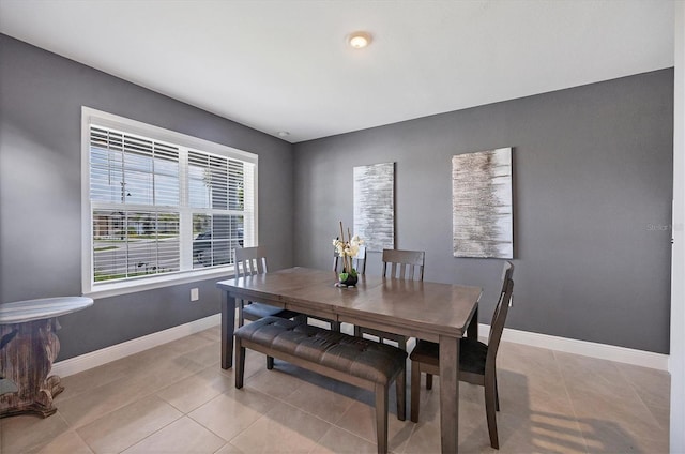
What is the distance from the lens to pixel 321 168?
14.3 feet

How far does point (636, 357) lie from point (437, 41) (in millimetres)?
3204

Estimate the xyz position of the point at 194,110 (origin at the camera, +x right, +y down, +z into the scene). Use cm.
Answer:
(-171, -134, 320)

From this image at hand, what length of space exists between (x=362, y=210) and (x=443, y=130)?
1445 millimetres

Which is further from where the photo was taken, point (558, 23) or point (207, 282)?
point (207, 282)

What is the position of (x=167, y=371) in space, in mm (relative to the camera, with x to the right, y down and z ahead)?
(-1499, 1233, 2377)

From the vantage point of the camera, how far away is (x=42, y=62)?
7.08 feet

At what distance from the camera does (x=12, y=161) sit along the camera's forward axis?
2.02 metres

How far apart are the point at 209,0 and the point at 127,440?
8.70 ft

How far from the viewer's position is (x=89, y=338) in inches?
94.0

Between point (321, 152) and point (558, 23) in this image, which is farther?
point (321, 152)

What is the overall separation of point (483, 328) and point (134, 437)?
3.21 metres

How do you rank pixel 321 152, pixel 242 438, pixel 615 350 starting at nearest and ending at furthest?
pixel 242 438, pixel 615 350, pixel 321 152

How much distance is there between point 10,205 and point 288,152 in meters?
3.15

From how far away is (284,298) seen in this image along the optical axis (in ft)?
6.44

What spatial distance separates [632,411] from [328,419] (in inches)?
80.0

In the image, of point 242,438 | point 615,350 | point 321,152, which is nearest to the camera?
point 242,438

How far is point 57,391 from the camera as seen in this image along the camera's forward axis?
2023 millimetres

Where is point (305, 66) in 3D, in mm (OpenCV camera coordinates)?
(-315, -1366, 2369)

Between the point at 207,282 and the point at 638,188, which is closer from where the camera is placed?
the point at 638,188

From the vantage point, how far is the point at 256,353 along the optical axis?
270 cm

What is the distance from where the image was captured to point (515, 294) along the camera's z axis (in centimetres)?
297

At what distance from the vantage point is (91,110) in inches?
94.8
